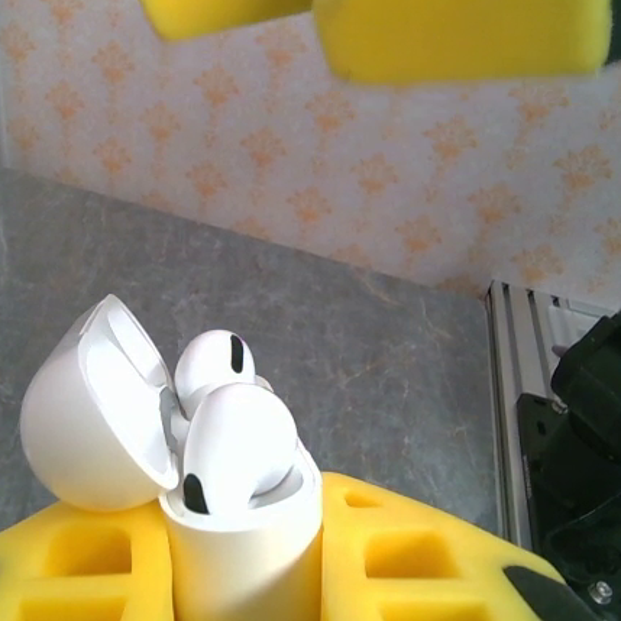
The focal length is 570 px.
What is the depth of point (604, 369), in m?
0.364
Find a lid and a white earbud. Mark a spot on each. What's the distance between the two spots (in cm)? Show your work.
Lid: pixel (91, 424), depth ≈ 6.2 cm
White earbud: pixel (242, 440), depth ≈ 7.2 cm
Difference in the image plane ≈ 1.7 cm
Depth difference = 7.2 - 6.2 = 1.0 cm
Straight-line distance = √(difference in the image plane² + depth difference²) = √(1.7² + 1.0²) = 2.0 cm
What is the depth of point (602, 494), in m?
0.392
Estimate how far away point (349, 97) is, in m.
0.652
